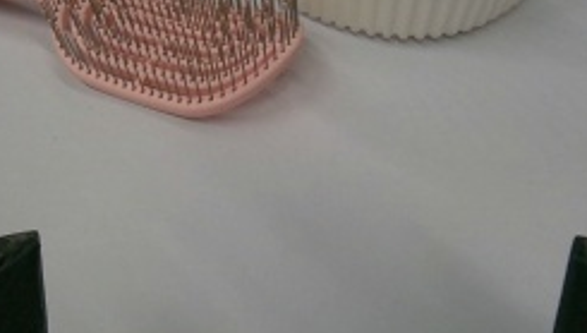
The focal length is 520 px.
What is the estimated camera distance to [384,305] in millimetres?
159

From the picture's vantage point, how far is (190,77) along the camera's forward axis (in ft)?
0.69

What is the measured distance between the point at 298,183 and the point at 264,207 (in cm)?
1.6

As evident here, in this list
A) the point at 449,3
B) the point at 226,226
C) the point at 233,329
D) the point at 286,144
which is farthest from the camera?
the point at 449,3

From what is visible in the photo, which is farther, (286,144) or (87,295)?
(286,144)

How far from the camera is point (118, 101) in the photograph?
22.0 centimetres

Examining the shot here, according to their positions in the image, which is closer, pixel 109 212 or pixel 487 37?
pixel 109 212

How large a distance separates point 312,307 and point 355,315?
13 mm

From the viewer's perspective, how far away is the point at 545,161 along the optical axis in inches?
7.69

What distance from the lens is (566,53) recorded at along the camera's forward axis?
0.770 feet

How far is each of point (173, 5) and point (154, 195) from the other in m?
0.10

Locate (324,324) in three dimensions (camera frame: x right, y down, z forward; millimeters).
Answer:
(9, 48, 155)

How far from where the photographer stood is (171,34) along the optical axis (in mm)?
227

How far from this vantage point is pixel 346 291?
16.2 centimetres

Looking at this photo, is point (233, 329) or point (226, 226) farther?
point (226, 226)

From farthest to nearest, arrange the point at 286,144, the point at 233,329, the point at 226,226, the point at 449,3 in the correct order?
the point at 449,3 → the point at 286,144 → the point at 226,226 → the point at 233,329

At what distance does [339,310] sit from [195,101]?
0.331 ft

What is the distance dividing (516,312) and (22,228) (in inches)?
6.53

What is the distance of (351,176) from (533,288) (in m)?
0.07

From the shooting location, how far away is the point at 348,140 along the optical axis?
0.668 ft

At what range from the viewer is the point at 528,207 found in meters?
0.18

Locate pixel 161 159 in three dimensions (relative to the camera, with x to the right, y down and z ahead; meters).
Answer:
(-0.051, -0.003, 0.198)

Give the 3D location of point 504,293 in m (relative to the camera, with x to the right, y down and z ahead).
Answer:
(0.063, 0.039, 0.161)
